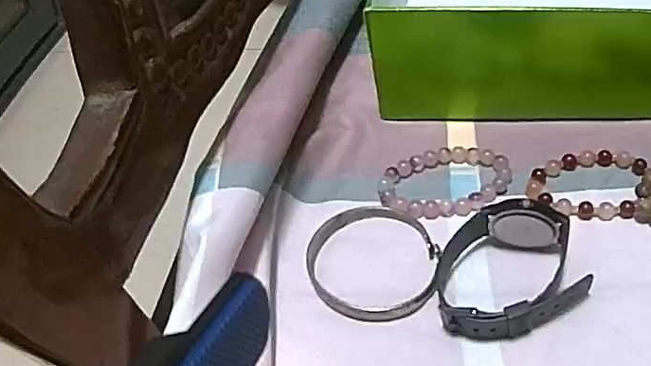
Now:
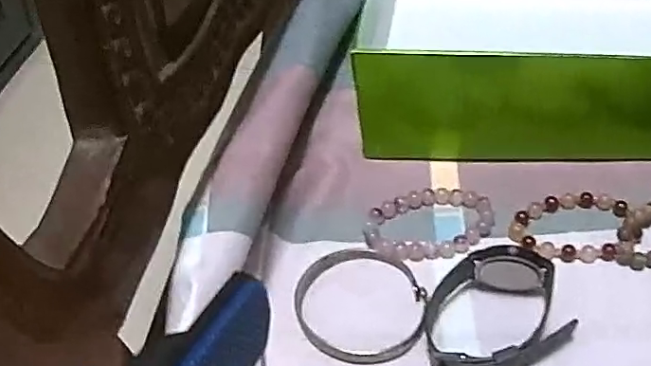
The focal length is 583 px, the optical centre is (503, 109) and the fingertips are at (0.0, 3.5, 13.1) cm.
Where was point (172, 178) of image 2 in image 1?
[184, 134]
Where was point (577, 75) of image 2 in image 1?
[596, 34]
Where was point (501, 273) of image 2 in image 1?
[516, 229]
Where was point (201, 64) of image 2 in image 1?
[215, 24]
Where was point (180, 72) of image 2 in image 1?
[193, 30]
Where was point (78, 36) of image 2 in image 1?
out of view
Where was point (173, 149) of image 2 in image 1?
[186, 106]
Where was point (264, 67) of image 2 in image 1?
[281, 32]
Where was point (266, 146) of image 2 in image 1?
[281, 105]
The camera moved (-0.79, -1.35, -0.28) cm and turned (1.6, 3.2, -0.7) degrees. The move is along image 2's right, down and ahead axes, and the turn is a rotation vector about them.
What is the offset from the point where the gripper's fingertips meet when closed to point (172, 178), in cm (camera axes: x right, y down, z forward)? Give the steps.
In image 1: (184, 134)
Lens distortion: too large to triangulate
Estimated depth ≈ 21.0 cm
Right of the camera ≈ -13.5 cm
Down from the camera ≈ 2.8 cm
Offset = (right, down, depth) − fingertips = (-13.5, 2.8, 21.0) − (0.0, 3.5, 13.1) = (-13.5, -0.7, 7.9) cm
Would the fingertips close on that exact spot? no
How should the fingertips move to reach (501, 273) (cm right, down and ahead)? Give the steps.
In image 1: (516, 229)
Lens distortion: too large to triangulate
Estimated depth ≈ 26.8 cm
Right of the camera ≈ -0.1 cm
Down from the camera ≈ 7.7 cm
Offset = (right, down, depth) − fingertips = (-0.1, 7.7, 26.8) − (0.0, 3.5, 13.1) = (-0.1, 4.2, 13.7) cm
Would the fingertips close on that exact spot? no
